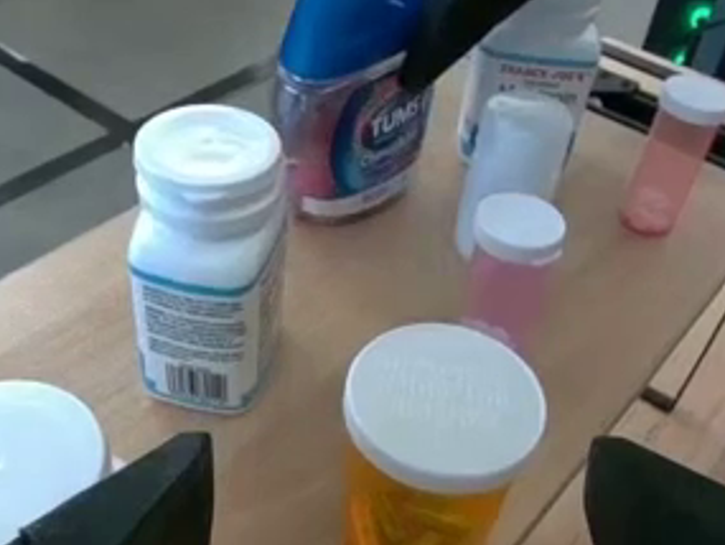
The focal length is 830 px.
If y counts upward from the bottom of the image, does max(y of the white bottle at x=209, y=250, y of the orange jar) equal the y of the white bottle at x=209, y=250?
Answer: yes
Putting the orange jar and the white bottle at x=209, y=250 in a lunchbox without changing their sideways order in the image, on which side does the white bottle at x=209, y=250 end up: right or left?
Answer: left
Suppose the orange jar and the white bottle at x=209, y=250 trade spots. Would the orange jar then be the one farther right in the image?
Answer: no
